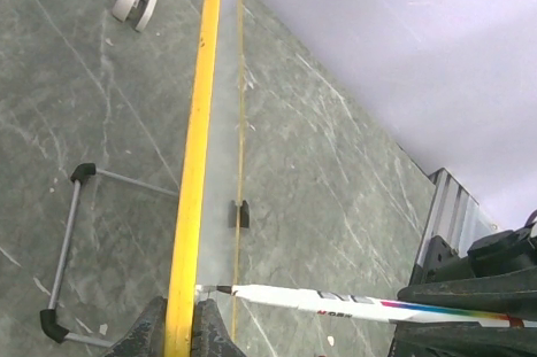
- In the left-right direction, how far is the marker at (362, 305) from the fingers? Use millimetres. Reply in plain English.
- I'd say 73 millimeters right.
